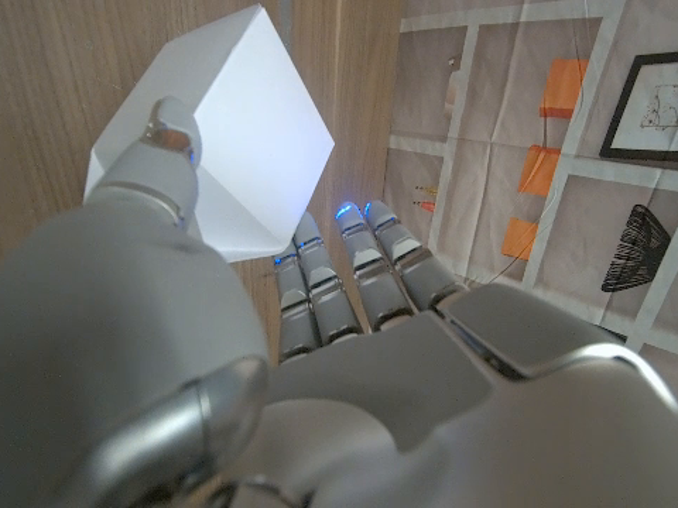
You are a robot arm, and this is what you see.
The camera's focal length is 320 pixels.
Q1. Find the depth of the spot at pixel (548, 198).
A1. I'd say 0.450m.

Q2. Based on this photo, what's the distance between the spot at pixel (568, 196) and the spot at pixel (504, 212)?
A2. 0.080m

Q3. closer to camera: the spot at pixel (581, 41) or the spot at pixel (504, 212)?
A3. the spot at pixel (581, 41)

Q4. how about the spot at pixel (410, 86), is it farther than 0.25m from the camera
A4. yep

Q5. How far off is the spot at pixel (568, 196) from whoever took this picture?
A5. It's about 0.436m away.

